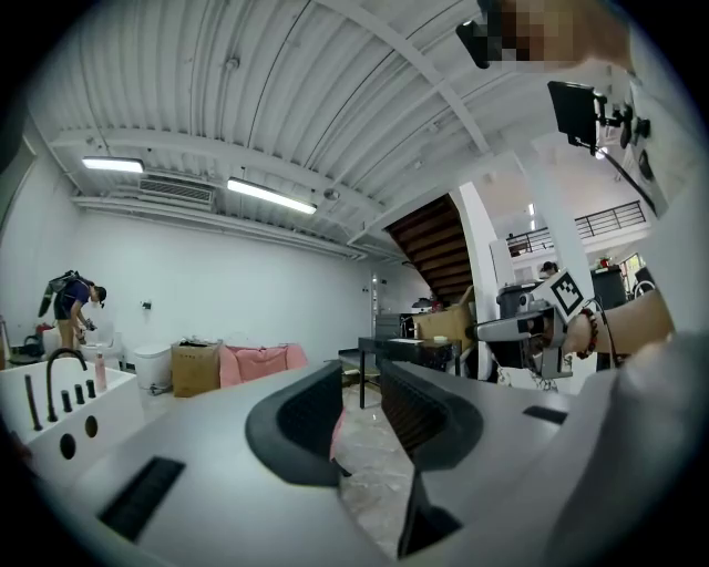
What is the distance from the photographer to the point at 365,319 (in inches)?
158.25

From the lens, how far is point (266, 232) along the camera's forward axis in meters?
2.65

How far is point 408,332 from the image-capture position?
2188 millimetres

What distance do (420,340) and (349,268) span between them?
9.220 feet

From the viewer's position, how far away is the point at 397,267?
5219mm

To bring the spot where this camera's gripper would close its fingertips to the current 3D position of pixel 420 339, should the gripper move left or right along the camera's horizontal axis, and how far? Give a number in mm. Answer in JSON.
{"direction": "right", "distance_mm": 668}

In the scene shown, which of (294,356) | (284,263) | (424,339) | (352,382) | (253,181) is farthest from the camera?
(284,263)

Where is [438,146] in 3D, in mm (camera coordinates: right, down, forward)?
(952, -1580, 1535)

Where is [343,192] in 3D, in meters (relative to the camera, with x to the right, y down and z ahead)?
(-0.180, -1.232, 2.152)

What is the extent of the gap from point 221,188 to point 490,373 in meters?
4.27

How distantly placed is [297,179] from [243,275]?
6.209 ft

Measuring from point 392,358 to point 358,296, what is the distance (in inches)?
103.89

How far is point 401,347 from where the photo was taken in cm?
139.6

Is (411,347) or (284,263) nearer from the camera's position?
(411,347)

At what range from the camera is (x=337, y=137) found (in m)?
1.48

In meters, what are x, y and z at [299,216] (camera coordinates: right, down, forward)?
(-1.053, -1.186, 2.869)

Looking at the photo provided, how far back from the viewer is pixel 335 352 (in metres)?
3.33

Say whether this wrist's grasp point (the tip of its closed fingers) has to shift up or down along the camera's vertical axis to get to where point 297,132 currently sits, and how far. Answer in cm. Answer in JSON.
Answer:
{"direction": "up", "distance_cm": 162.3}

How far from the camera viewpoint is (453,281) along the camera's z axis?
3.23 meters

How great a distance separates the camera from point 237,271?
257.3 centimetres

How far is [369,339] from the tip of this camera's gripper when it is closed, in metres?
1.76

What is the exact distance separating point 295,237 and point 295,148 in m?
1.58

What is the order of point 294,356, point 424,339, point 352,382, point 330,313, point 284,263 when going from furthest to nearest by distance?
point 330,313, point 284,263, point 352,382, point 424,339, point 294,356

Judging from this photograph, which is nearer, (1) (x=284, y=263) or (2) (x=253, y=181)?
(2) (x=253, y=181)

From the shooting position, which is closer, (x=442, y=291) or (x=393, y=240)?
(x=393, y=240)

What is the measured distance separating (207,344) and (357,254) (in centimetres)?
321.0

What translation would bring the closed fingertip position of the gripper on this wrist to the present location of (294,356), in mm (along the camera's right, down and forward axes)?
(-505, 543, 1101)
